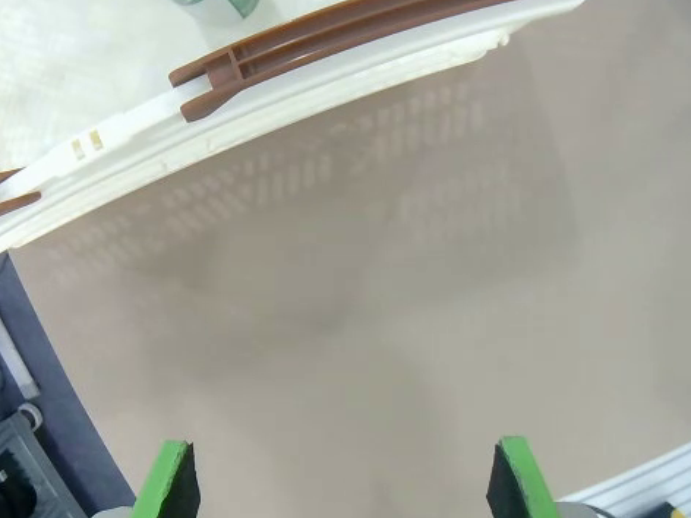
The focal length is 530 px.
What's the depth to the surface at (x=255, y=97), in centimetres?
16.6 centimetres

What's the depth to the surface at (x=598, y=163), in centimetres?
34.6 centimetres

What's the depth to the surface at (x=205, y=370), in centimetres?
38.5 centimetres

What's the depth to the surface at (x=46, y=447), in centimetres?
138.7 centimetres

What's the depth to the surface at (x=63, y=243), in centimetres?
36.6 centimetres

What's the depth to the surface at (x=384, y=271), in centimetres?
36.6 centimetres

